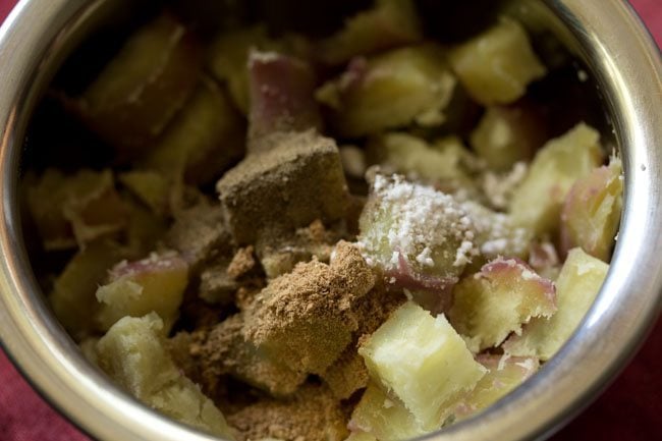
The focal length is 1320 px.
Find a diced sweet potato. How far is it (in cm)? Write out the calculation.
Location: (143, 86)
Edge pixels: (104, 139), (184, 28)
Size in the image = √((184 − 104)² + (139 − 28)²) = 137 px
True size ≈ 3.2 cm
Distance = focal length × true size / size in the image = 1320 × 3.2 / 137 = 30.8 cm
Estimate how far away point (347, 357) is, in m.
0.26
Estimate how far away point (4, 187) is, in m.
0.26
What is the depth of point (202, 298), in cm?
28.2
